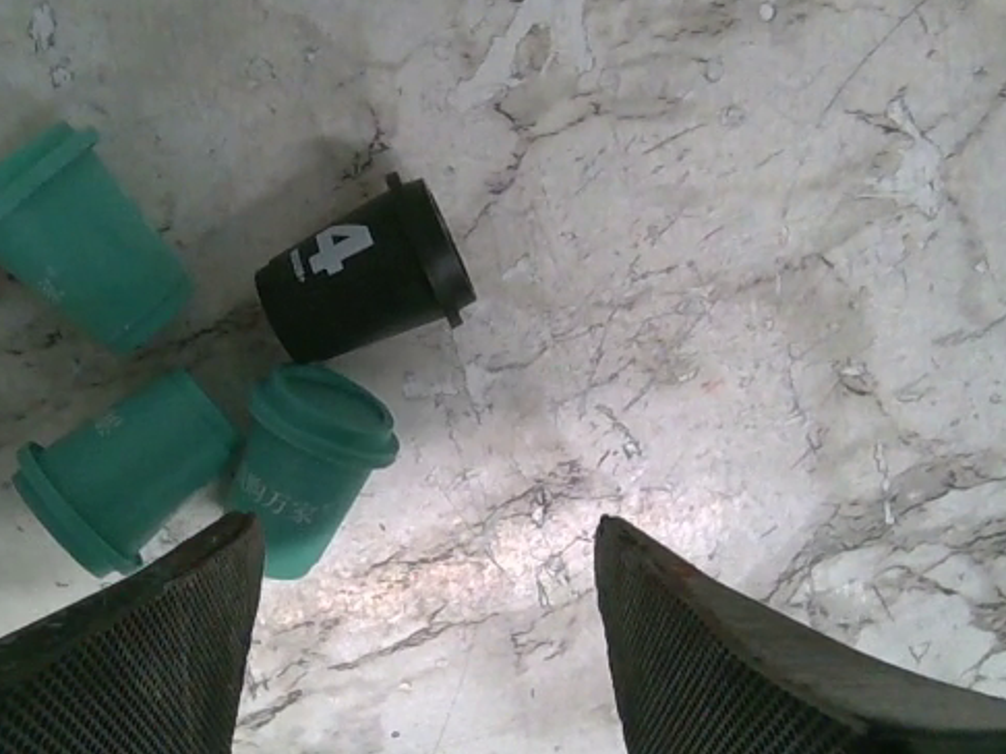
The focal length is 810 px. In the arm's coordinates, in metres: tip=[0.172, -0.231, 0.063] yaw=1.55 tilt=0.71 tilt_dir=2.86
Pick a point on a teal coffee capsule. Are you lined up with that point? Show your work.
Teal coffee capsule: pixel (315, 462)
Spot straight below the gripper: (374, 485)
Gap right in the image ≈ -0.013 m
Gap up in the image ≈ 0.007 m
Image right, in the arm's axes = (cos(yaw), sin(yaw)) = (cos(1.55), sin(1.55)) = (0.021, 1.000)
Image up, in the arm's axes = (-sin(yaw), cos(yaw)) = (-1.000, 0.021)
Move = gap right × image right + gap up × image up = -0.013 × (0.021, 1.000) + 0.007 × (-1.000, 0.021) = (-0.007, -0.013) m
Target = tip + move = (0.172, -0.231) + (-0.007, -0.013) = (0.165, -0.244) m
Distance to move = √((-0.007)² + (-0.013)²) = 0.015 m
Lined up (within 0.02 m)? 0.015 < 0.02, so yes
